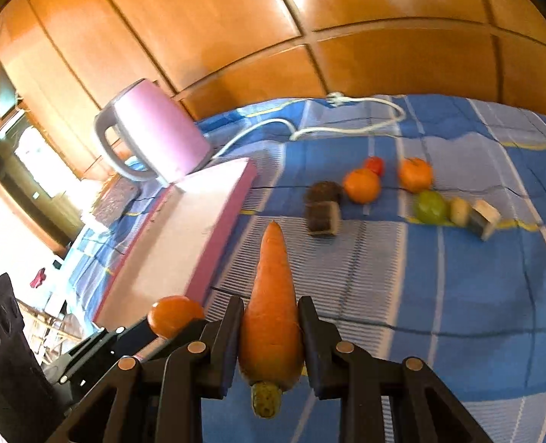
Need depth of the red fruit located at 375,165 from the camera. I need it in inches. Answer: 10
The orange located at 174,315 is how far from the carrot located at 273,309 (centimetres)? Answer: 7
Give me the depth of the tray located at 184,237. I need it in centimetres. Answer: 33
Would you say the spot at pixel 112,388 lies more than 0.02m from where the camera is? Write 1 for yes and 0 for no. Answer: 1
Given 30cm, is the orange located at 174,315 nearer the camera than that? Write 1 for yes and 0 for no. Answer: 1
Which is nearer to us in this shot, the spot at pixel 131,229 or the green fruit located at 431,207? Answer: green fruit located at 431,207
